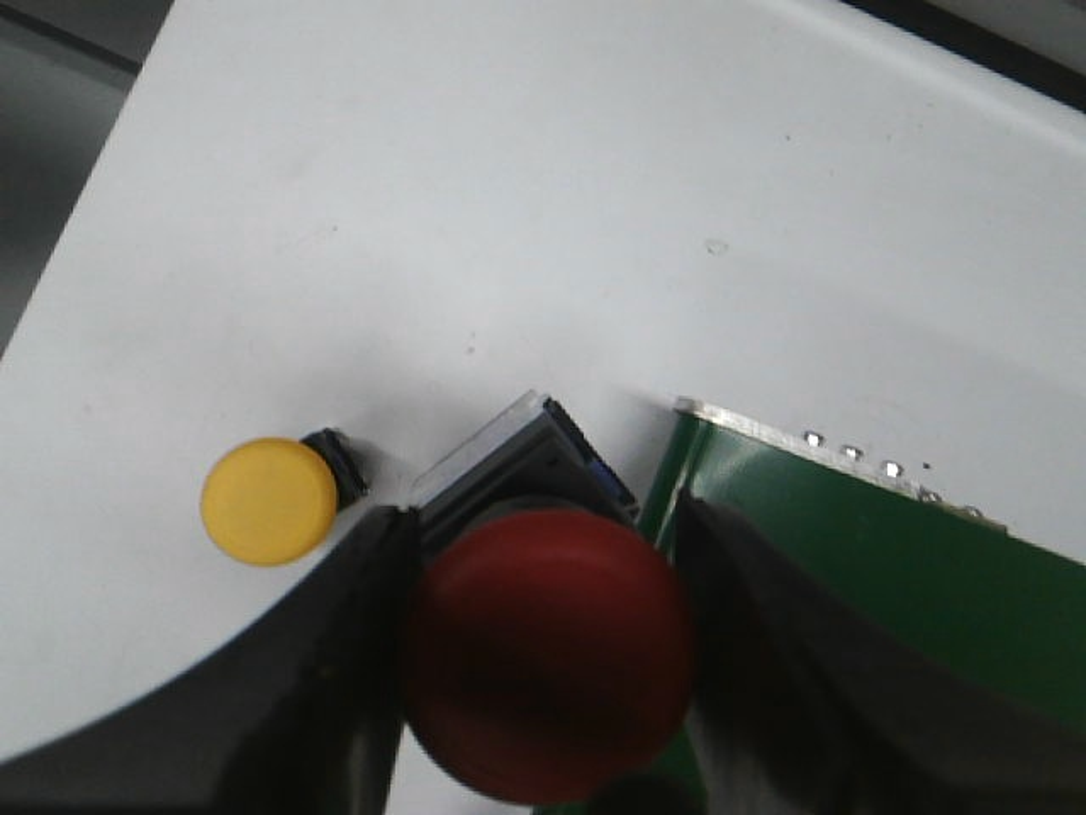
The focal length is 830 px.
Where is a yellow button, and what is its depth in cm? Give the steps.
Location: (268, 491)
Edges: (202, 501), (335, 501)
Span in pixels = 335 - 202 = 133 px
Actual span: about 3.7 cm
Depth = focal length * actual span / span in pixels = 830 * 3.7 / 133 = 23.1 cm
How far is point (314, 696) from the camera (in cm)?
7.4
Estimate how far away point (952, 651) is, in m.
0.266
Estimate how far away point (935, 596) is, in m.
0.266
